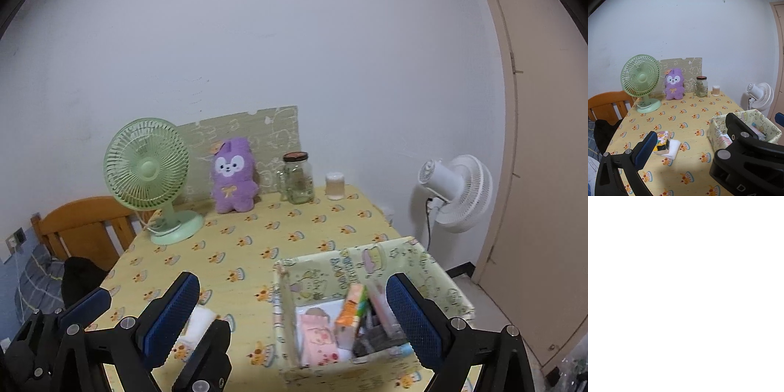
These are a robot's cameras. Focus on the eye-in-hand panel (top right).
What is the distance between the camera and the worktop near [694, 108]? Estimated at 20.1in.
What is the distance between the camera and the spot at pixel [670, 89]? Estimated at 24.3in.
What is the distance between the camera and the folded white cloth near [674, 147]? Estimated at 10.2in.
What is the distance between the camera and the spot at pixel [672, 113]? Estimated at 19.1in.
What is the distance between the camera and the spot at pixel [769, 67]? Estimated at 28.1in.
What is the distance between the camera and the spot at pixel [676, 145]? Estimated at 10.5in.
